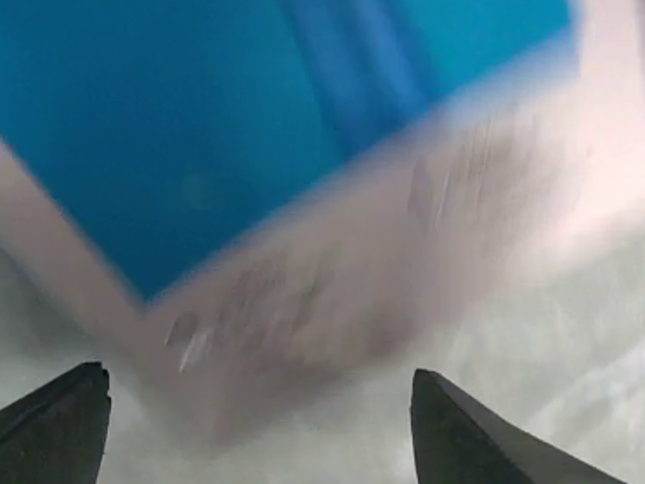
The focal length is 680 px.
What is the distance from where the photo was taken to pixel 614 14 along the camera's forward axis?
0.536 feet

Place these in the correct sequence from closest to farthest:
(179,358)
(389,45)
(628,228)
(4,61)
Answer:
(4,61) < (389,45) < (179,358) < (628,228)

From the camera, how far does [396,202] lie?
6.68 inches

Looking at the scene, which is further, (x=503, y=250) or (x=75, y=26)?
(x=503, y=250)

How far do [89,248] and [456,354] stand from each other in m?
0.111

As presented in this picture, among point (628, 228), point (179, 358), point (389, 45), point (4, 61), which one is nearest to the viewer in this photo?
point (4, 61)

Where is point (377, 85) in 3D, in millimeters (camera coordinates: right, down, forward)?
(12, -34, 153)

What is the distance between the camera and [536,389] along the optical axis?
0.729ft

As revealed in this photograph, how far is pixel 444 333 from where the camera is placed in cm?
19.7

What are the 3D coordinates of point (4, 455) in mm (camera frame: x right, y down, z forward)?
(-45, 30, 91)

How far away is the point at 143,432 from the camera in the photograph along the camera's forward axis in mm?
181

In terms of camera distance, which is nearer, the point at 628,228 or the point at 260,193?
the point at 260,193

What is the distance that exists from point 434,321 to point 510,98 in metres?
0.064

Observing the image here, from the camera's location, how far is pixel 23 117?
0.133 m

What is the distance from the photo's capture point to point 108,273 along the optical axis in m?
0.155

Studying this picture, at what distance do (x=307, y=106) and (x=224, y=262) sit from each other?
0.042 metres

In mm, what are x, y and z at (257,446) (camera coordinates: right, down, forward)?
(-19, 61, 197)

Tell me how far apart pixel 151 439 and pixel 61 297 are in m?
0.053

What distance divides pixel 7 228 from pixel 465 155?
0.107 m

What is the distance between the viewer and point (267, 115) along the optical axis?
0.488 ft

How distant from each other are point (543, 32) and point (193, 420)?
0.132 m

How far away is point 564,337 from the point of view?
8.41 inches

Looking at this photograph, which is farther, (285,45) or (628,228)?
(628,228)
